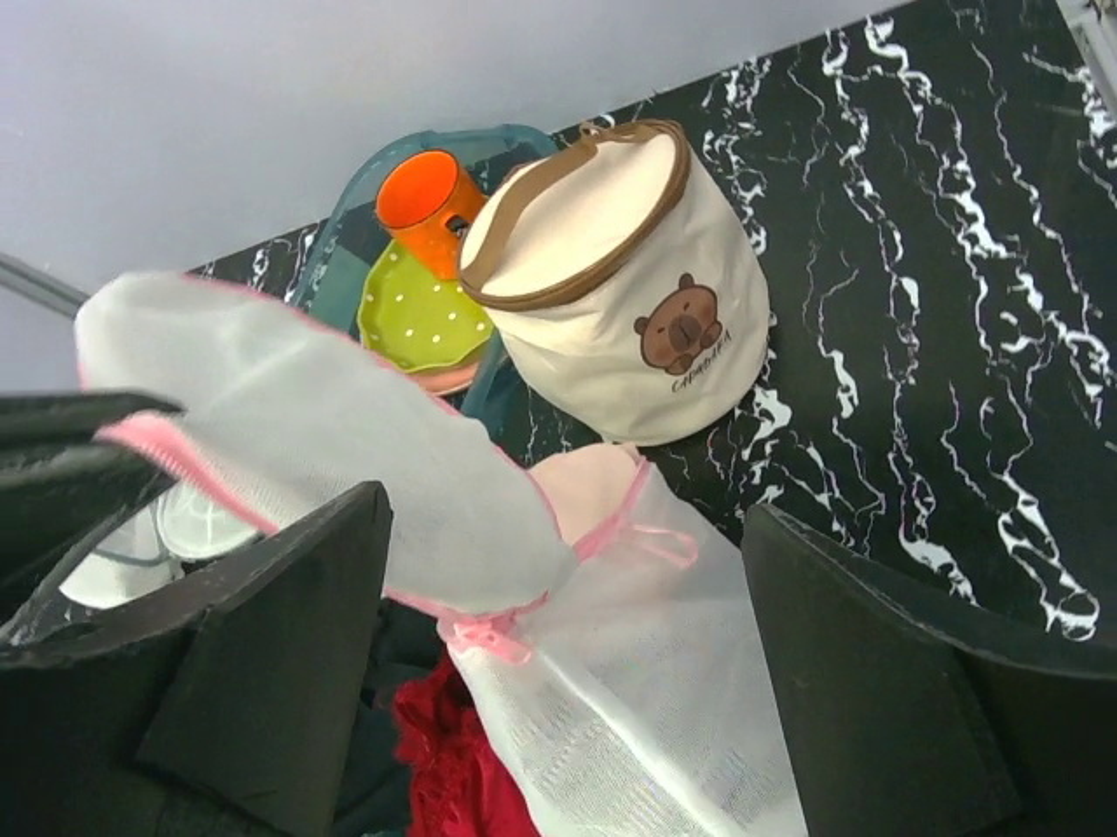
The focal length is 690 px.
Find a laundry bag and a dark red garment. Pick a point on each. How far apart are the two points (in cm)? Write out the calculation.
Laundry bag: pixel (611, 265), depth: about 37.2 cm
Dark red garment: pixel (463, 792), depth: about 40.6 cm
Gap across the image: about 31.9 cm
Depth gap = 40.6 - 37.2 = 3.4 cm
Straight-line distance = sqrt(gap across the image^2 + depth gap^2) = sqrt(31.9^2 + 3.4^2) = 32.1 cm
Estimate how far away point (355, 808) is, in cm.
44.9
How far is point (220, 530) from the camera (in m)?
0.64
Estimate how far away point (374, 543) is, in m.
0.15
